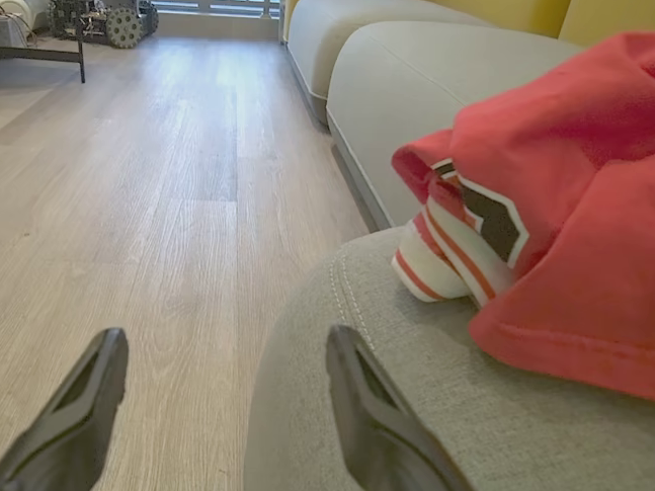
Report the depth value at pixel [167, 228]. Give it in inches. 39.3in
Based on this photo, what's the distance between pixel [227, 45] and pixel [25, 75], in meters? 1.283m
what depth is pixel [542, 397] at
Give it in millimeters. 210mm
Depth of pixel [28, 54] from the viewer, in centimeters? 185.5cm
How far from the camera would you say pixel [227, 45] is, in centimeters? 291.8cm
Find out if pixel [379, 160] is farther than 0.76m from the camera yes
